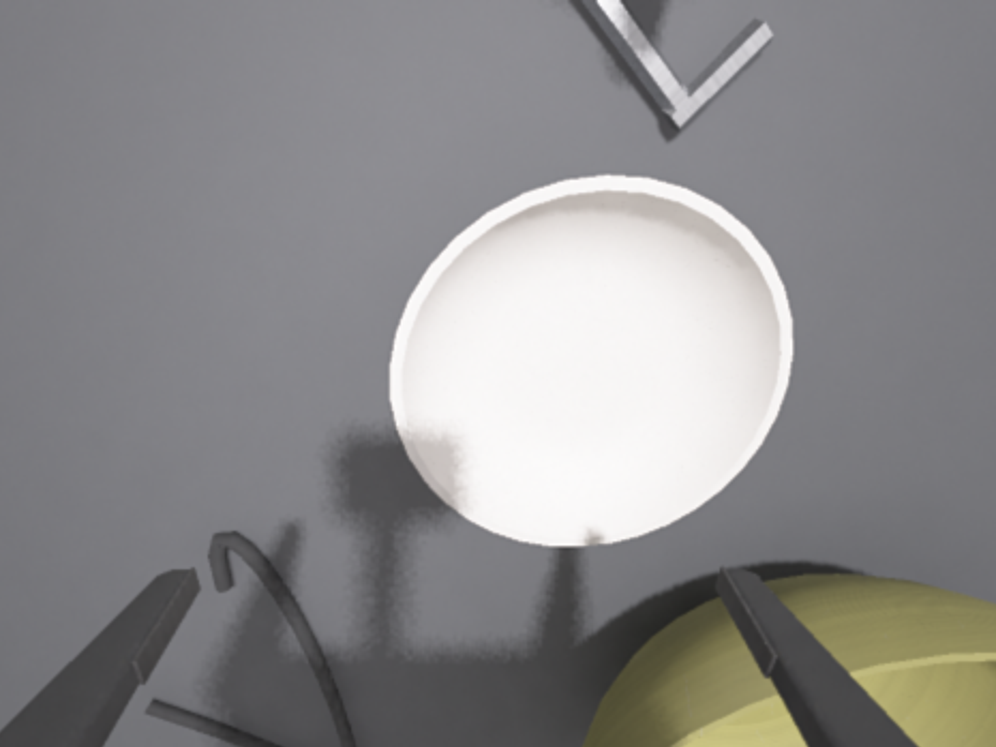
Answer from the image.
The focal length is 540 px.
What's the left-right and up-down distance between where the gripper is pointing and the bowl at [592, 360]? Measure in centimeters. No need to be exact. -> Right by 4 cm; up by 1 cm
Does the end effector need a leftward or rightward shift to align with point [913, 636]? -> Right
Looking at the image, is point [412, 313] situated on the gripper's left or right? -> Left
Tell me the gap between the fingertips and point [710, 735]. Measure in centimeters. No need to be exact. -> About 24 cm
